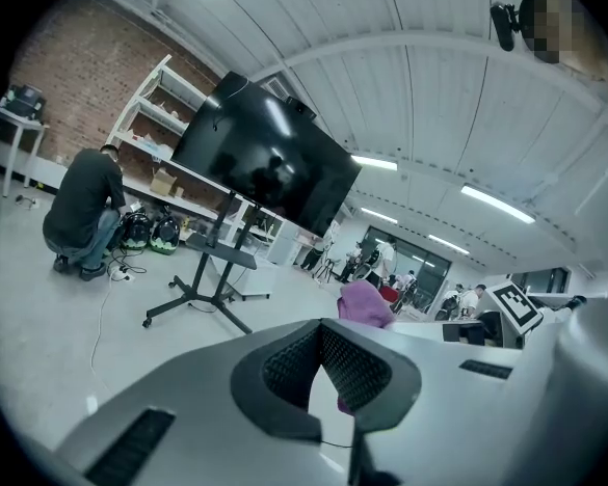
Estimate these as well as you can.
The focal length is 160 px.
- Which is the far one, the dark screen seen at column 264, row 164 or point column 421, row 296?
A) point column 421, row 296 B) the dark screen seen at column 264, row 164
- A
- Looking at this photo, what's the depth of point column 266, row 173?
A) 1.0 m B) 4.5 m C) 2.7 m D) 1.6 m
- A
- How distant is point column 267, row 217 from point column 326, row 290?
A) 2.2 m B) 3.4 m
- A
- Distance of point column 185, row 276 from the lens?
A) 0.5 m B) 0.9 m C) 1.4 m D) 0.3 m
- C
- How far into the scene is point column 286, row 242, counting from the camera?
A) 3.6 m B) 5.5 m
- A
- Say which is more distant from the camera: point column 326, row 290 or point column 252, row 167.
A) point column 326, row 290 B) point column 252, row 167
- A
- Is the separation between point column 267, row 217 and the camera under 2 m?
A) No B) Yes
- A
